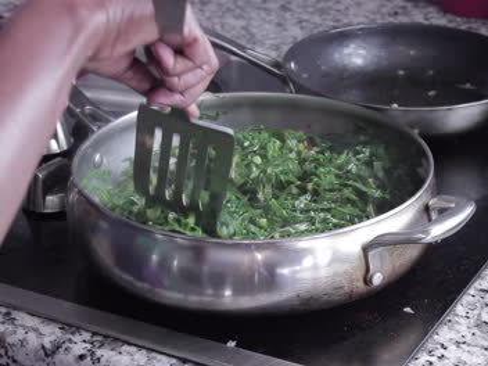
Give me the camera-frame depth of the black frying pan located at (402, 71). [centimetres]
It's roughly 157.3 centimetres from the lens.
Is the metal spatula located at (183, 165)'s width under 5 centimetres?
No
